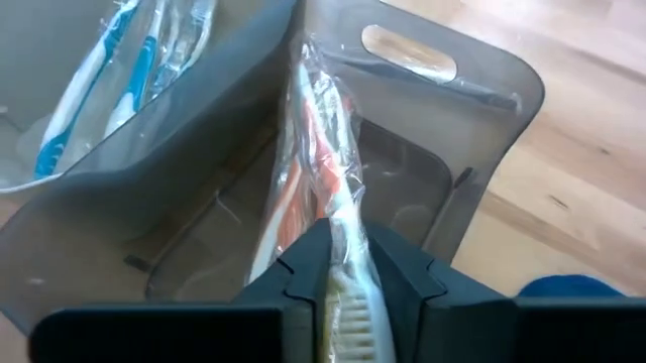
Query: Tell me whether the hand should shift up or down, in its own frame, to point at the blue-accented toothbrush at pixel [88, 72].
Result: up
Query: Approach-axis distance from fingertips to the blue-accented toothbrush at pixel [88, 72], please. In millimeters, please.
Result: ~87 mm
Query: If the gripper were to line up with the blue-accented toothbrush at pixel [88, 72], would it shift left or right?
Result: left
